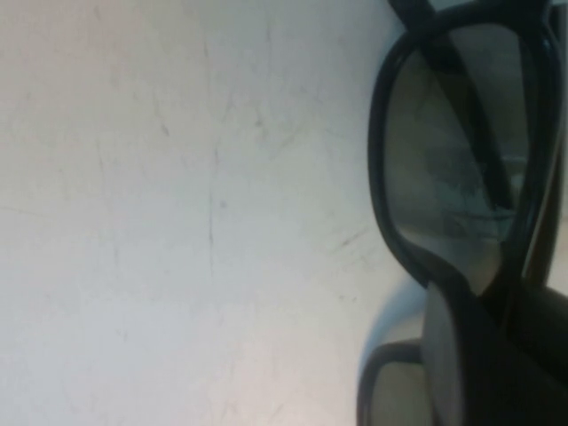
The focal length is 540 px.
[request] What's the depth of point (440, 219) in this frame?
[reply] 0.140 meters
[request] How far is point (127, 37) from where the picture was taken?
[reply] 0.131 meters
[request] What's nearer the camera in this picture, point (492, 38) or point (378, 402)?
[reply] point (492, 38)
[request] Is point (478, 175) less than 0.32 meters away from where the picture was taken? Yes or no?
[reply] yes
